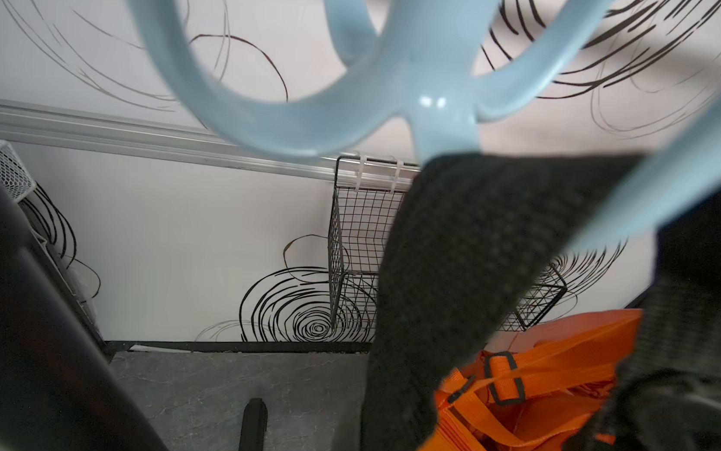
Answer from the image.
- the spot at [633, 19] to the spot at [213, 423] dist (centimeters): 80
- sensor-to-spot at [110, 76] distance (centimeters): 33
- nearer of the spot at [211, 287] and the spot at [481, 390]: spot at [481, 390]
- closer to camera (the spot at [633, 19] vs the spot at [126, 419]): spot at [126, 419]
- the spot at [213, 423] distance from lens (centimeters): 49
